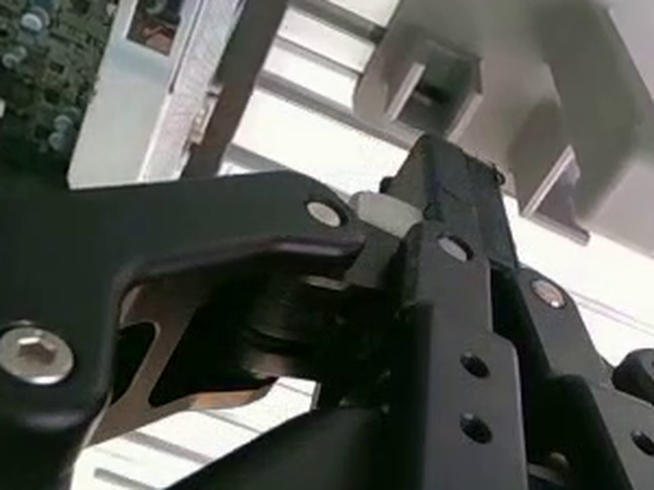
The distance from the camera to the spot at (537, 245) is 410 mm.
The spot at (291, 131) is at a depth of 391 mm.
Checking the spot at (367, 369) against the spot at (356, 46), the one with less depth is the spot at (367, 369).
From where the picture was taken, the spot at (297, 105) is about 384 mm away.
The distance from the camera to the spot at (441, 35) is 355 mm.
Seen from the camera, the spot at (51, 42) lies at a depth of 359 mm.
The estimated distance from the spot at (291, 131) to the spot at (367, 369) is 291 mm.
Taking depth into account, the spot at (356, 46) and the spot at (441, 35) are 37 mm apart.
